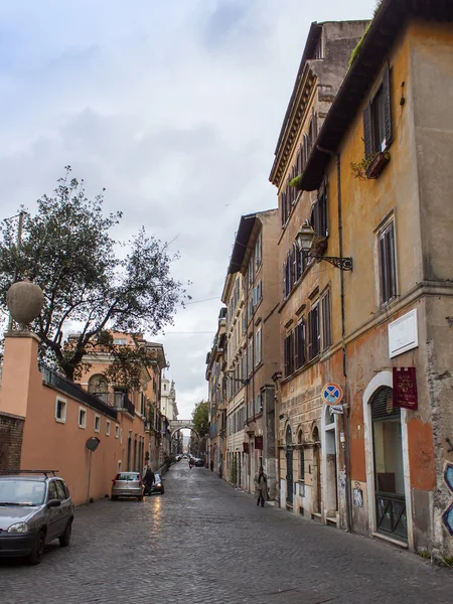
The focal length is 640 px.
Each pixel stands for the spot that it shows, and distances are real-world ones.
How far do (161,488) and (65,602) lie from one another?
30.8m

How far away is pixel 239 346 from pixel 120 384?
14700 mm

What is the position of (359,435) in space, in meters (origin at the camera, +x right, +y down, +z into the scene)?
(3.20, 3.20, 15.34)

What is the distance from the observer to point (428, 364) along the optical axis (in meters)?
11.2

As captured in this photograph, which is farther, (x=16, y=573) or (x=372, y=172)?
(x=372, y=172)

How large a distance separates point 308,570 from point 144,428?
49165mm

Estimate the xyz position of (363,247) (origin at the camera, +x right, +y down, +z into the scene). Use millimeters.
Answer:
(3278, -1309, 15227)

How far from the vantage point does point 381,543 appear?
13.3 meters

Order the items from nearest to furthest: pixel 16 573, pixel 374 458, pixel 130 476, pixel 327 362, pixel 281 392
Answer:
pixel 16 573, pixel 374 458, pixel 327 362, pixel 281 392, pixel 130 476

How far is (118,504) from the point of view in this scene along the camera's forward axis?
28.0 metres

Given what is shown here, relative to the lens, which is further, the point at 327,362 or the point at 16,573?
the point at 327,362

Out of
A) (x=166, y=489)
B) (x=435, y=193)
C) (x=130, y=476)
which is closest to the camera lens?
(x=435, y=193)

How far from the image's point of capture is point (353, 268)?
16.0m

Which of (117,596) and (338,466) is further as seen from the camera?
(338,466)

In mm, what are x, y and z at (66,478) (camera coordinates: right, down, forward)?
(-5929, 6565, 23719)

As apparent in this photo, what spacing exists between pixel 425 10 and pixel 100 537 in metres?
13.4

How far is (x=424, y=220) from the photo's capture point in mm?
11797

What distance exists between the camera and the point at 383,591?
857cm

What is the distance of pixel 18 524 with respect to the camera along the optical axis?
9.93m

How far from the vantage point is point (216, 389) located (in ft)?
256

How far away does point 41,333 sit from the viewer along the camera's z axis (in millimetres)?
27969

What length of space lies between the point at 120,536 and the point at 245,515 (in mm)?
7271

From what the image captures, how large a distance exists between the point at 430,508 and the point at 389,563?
3.78 ft
